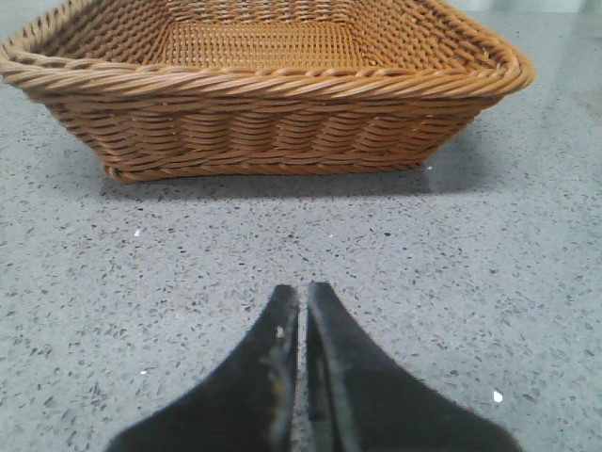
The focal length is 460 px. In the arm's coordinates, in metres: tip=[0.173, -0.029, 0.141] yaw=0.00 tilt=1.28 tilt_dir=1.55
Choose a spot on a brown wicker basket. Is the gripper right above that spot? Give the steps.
Brown wicker basket: pixel (263, 95)
Spot straight below the gripper: (289, 416)
Error right in the picture ≈ -0.016 m
Error up in the picture ≈ 0.101 m
Picture right, in the arm's axes = (cos(yaw), sin(yaw)) = (cos(0.00), sin(0.00)) = (1.000, 0.000)
Picture up, in the arm's axes = (-sin(yaw), cos(yaw)) = (0.000, 1.000)
Move = error right * picture right + error up * picture up = -0.016 * (1.000, 0.000) + 0.101 * (0.000, 1.000) = (-0.016, 0.101) m
Target = tip + move = (0.173, -0.029) + (-0.016, 0.101) = (0.157, 0.072) m
Distance to move = sqrt((-0.016)^2 + 0.101^2) = 0.102 m
Lined up (within 0.02 m)? 0.102 >= 0.02, so no
